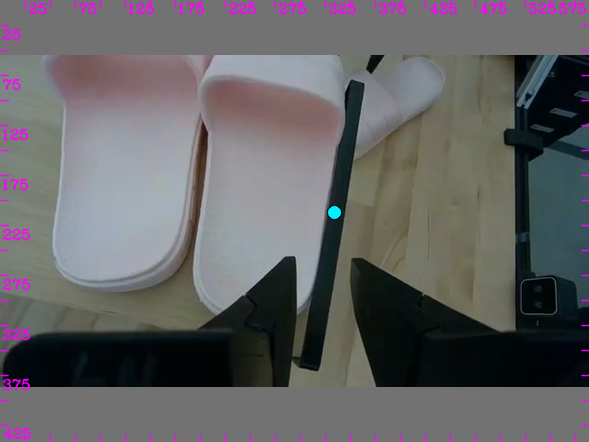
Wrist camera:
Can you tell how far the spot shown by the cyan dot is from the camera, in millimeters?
183 millimeters
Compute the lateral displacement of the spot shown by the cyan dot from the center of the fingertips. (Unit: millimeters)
13 millimeters to the right
